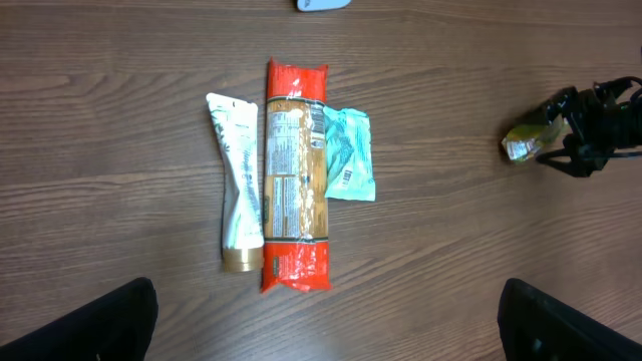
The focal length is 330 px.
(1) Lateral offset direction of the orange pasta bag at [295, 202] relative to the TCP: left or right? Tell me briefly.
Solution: The orange pasta bag? left.
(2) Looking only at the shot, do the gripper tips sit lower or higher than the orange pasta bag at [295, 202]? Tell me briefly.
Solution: The gripper tips are lower in the shot.
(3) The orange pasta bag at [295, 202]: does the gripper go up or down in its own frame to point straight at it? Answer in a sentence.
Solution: Move the gripper down.
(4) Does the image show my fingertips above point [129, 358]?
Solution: Yes.
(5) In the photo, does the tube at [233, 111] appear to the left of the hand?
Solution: Yes.
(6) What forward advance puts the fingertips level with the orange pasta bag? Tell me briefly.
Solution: 282 mm.
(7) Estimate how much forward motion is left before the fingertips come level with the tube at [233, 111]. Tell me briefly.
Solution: The tube at [233, 111]: 323 mm.
